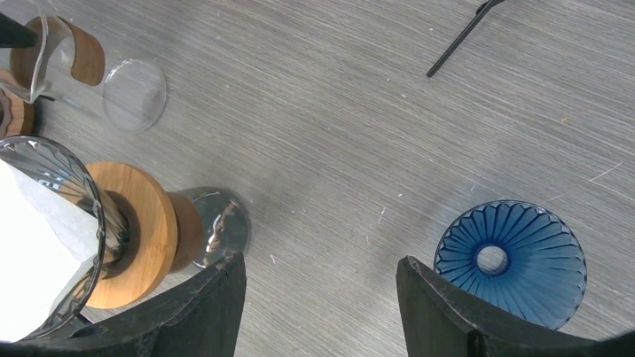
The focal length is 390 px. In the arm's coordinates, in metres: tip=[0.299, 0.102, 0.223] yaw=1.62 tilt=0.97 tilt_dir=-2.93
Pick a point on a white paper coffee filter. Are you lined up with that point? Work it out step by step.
White paper coffee filter: at (1, 248)
Spot straight below the gripper: (375, 253)
Offset right in the image ≈ -0.139 m
Offset up in the image ≈ 0.006 m
Image right, in the arm's axes = (cos(yaw), sin(yaw)) = (cos(1.62), sin(1.62)) = (-0.049, 0.999)
Image up, in the arm's axes = (-sin(yaw), cos(yaw)) = (-0.999, -0.049)
Move = offset right * image right + offset up * image up = -0.139 * (-0.049, 0.999) + 0.006 * (-0.999, -0.049) = (0.001, -0.139) m
New position = tip + move = (0.299, 0.102) + (0.001, -0.139) = (0.300, -0.037) m
Distance to move = sqrt(0.001^2 + (-0.139)^2) = 0.139 m
Lined up (within 0.02 m)? 0.139 >= 0.02, so no
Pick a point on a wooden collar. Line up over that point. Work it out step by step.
Wooden collar: at (138, 235)
Spot straight below the gripper: (375, 253)
Offset right in the image ≈ -0.140 m
Offset up in the image ≈ 0.014 m
Image right, in the arm's axes = (cos(yaw), sin(yaw)) = (cos(1.62), sin(1.62)) = (-0.049, 0.999)
Image up, in the arm's axes = (-sin(yaw), cos(yaw)) = (-0.999, -0.049)
Move = offset right * image right + offset up * image up = -0.140 * (-0.049, 0.999) + 0.014 * (-0.999, -0.049) = (-0.007, -0.141) m
New position = tip + move = (0.299, 0.102) + (-0.007, -0.141) = (0.292, -0.039) m
Distance to move = sqrt((-0.007)^2 + (-0.141)^2) = 0.141 m
Lined up to begin with (within 0.02 m)? 0.141 >= 0.02, so no
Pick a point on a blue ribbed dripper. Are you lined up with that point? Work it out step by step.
Blue ribbed dripper: at (511, 261)
Spot straight below the gripper: (375, 253)
Offset right in the image ≈ 0.114 m
Offset up in the image ≈ -0.006 m
Image right, in the arm's axes = (cos(yaw), sin(yaw)) = (cos(1.62), sin(1.62)) = (-0.049, 0.999)
Image up, in the arm's axes = (-sin(yaw), cos(yaw)) = (-0.999, -0.049)
Move = offset right * image right + offset up * image up = 0.114 * (-0.049, 0.999) + (-0.006) * (-0.999, -0.049) = (0.000, 0.114) m
New position = tip + move = (0.299, 0.102) + (0.000, 0.114) = (0.299, 0.216) m
Distance to move = sqrt(0.000^2 + 0.114^2) = 0.114 m
Lined up (within 0.02 m)? 0.114 >= 0.02, so no
